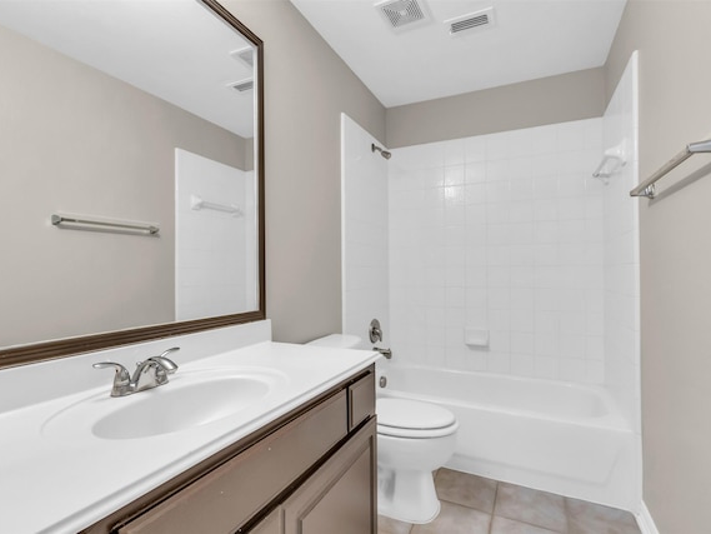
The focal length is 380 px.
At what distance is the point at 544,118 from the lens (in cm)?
247

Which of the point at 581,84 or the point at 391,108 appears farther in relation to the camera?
the point at 391,108

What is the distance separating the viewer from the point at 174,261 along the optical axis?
1191 millimetres

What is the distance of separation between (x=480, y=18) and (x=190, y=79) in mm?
1460

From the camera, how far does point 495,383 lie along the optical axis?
2.50 meters

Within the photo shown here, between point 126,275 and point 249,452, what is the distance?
2.03 ft

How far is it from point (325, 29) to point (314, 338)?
1.60 metres

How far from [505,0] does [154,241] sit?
6.15 ft

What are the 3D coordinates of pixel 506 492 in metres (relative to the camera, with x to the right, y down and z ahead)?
(0.75, 1.12, 1.85)

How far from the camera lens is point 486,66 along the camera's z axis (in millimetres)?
2330

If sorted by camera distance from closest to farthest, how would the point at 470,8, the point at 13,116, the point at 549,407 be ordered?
the point at 13,116
the point at 470,8
the point at 549,407

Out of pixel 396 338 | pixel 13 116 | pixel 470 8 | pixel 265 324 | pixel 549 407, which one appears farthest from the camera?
pixel 396 338

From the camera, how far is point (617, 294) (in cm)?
197

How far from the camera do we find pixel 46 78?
2.92 ft

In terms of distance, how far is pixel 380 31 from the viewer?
1983mm

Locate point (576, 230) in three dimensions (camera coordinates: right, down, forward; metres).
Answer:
(1.42, -0.23, 2.39)

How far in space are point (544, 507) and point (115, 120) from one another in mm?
2265

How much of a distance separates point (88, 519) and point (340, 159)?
1976 mm

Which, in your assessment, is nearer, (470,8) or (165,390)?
(165,390)

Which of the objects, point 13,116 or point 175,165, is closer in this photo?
point 13,116

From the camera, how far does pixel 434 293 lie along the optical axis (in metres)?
2.77

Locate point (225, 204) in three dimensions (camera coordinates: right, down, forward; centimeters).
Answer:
(-48, -23, 141)

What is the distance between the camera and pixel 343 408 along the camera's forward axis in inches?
43.0
